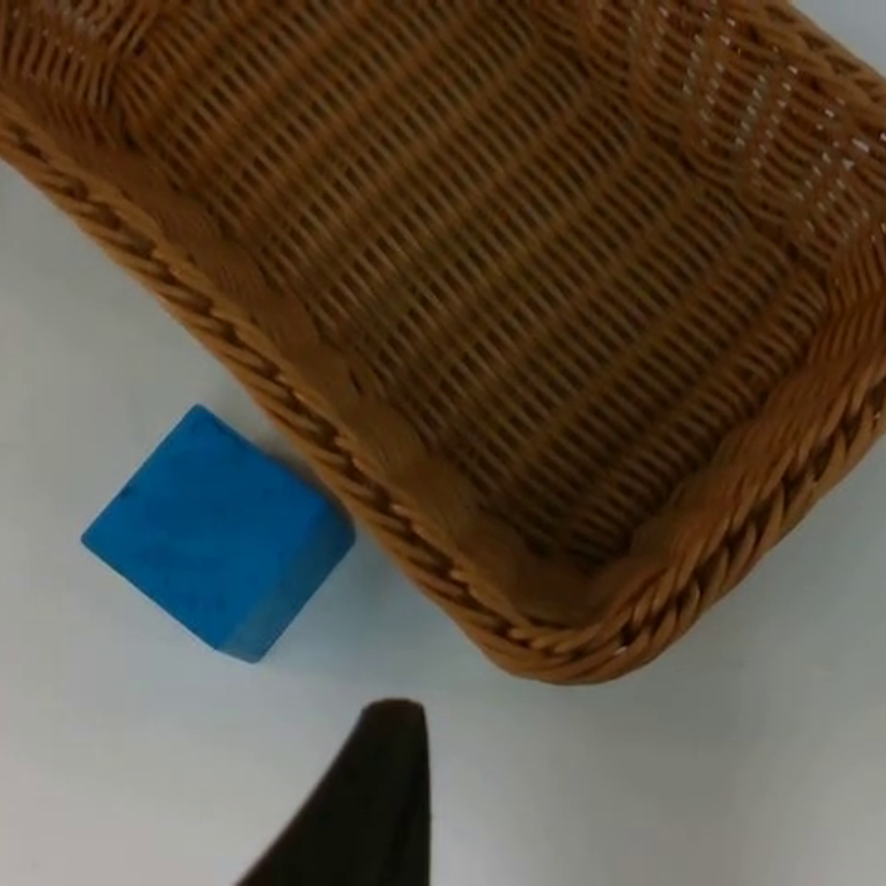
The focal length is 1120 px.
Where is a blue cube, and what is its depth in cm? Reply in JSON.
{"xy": [218, 532], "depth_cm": 30.3}
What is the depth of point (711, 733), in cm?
33.2
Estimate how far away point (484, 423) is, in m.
0.345
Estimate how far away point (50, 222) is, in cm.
38.1
